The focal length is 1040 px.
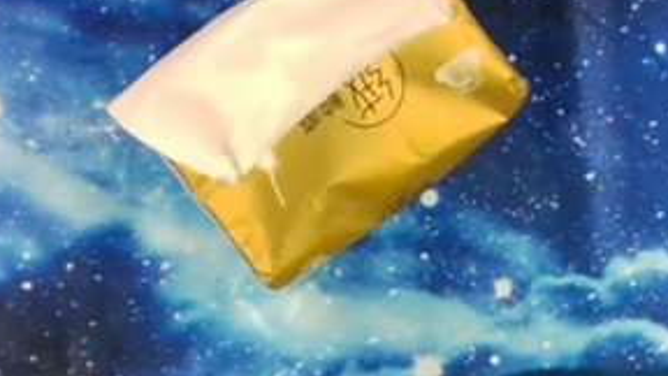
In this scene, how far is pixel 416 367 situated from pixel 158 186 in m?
0.137

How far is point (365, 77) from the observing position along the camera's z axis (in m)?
0.409

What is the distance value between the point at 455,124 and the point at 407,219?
0.204 ft

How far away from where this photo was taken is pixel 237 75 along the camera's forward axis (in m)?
0.407

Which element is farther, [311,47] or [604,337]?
[604,337]

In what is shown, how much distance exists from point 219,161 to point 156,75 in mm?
40

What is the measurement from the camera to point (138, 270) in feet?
1.531

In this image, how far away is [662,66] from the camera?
1.530 feet

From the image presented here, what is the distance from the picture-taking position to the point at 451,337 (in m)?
0.458

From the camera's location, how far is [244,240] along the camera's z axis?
1.357 ft

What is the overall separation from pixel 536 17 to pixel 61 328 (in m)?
0.248

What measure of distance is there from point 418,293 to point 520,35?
0.406ft

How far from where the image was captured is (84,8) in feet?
1.569

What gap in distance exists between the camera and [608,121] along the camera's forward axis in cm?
46.4

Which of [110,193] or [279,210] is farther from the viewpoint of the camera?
[110,193]

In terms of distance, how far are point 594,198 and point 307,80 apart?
14.4 centimetres

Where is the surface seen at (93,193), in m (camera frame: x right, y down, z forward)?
(-0.102, 0.003, 0.470)

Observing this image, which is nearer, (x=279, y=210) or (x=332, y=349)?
(x=279, y=210)

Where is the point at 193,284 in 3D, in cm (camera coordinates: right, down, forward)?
(-6.1, 4.2, 46.5)

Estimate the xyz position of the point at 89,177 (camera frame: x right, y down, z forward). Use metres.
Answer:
(-0.104, -0.004, 0.471)

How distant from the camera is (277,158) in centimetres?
40.9
